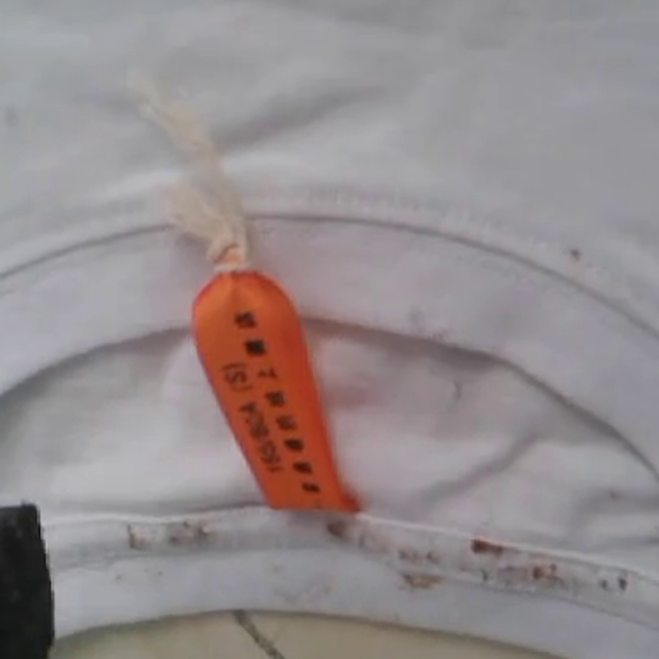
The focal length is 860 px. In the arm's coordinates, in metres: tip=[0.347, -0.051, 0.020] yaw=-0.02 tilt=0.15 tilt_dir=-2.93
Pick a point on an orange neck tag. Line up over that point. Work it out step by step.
Orange neck tag: pixel (271, 391)
Where the gripper would land: (414, 434)
Error right in the picture ~ -0.021 m
Error up in the picture ~ 0.014 m
Picture right, in the arm's axes = (cos(yaw), sin(yaw)) = (cos(-0.02), sin(-0.02)) = (1.000, -0.020)
Picture up, in the arm's axes = (-sin(yaw), cos(yaw)) = (0.020, 1.000)
Move = error right * picture right + error up * picture up = -0.021 * (1.000, -0.020) + 0.014 * (0.020, 1.000) = (-0.021, 0.014) m
Goal = tip + move = (0.347, -0.051) + (-0.021, 0.014) = (0.326, -0.037) m
Length of the move = sqrt((-0.021)**2 + 0.014**2) = 0.025 m
Lined up before moving (within 0.02 m)? 0.025 >= 0.02, so no
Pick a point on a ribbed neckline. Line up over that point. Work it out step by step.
Ribbed neckline: pixel (398, 556)
Where the gripper would land: (414, 434)
Error right in the picture ~ -0.002 m
Error up in the picture ~ -0.025 m
Picture right, in the arm's axes = (cos(yaw), sin(yaw)) = (cos(-0.02), sin(-0.02)) = (1.000, -0.020)
Picture up, in the arm's axes = (-sin(yaw), cos(yaw)) = (0.020, 1.000)
Move = error right * picture right + error up * picture up = -0.002 * (1.000, -0.020) + (-0.025) * (0.020, 1.000) = (-0.003, -0.025) m
Goal = tip + move = (0.347, -0.051) + (-0.003, -0.025) = (0.344, -0.076) m
Length of the move = sqrt((-0.003)**2 + (-0.025)**2) = 0.025 m
Lined up before moving (within 0.02 m)? 0.025 >= 0.02, so no
